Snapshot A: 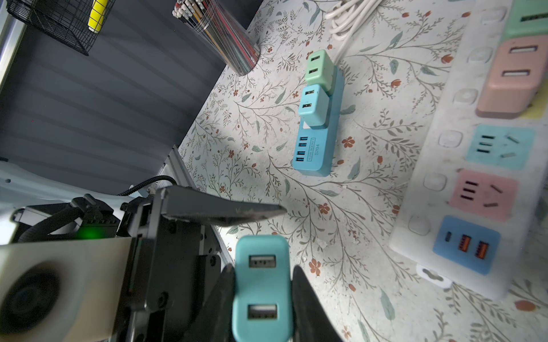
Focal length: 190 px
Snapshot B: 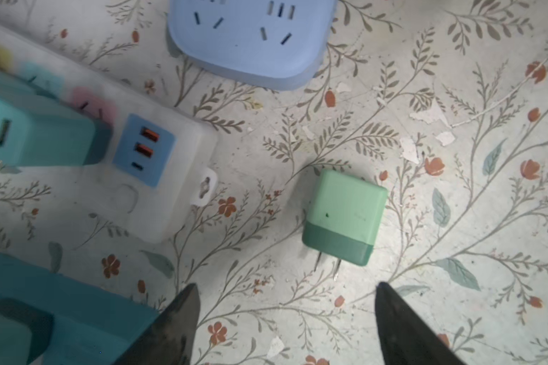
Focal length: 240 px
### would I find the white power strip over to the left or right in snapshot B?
left

